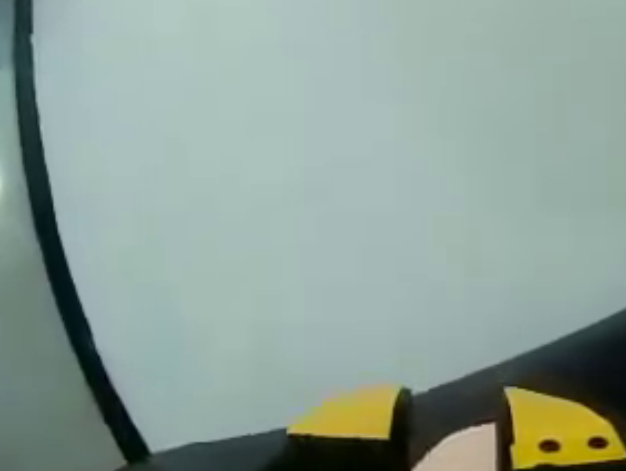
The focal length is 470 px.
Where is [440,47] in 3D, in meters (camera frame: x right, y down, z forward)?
(0.124, -0.191, 0.437)

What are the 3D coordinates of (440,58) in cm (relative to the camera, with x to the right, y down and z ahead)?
(12.4, -18.0, 43.9)

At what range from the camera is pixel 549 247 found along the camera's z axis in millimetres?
413

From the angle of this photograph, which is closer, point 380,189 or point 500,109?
point 500,109

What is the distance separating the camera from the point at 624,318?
1.160 ft

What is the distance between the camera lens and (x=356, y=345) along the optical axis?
56.5cm

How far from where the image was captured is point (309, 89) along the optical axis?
1.765 ft

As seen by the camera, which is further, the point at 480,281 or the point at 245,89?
the point at 245,89

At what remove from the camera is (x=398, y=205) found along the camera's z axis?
1.632ft

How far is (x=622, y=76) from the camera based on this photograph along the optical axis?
34.0cm

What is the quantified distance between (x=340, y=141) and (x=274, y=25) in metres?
0.181

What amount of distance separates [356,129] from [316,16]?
149mm

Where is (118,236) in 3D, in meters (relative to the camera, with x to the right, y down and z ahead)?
(-0.371, 0.012, 0.835)

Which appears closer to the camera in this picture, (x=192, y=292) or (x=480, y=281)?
(x=480, y=281)

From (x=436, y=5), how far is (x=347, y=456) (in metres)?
0.460

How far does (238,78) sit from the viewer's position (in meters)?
0.602

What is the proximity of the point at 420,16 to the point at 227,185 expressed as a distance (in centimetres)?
34.0

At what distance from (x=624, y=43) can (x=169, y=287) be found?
725mm

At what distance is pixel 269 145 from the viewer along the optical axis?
586 millimetres

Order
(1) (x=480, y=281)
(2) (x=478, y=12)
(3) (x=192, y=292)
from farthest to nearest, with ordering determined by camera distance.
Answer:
(3) (x=192, y=292) > (1) (x=480, y=281) > (2) (x=478, y=12)

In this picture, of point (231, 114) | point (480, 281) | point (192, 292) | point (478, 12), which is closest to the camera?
point (478, 12)

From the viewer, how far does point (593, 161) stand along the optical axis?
37.2 centimetres

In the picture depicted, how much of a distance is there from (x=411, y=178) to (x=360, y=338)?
206 millimetres
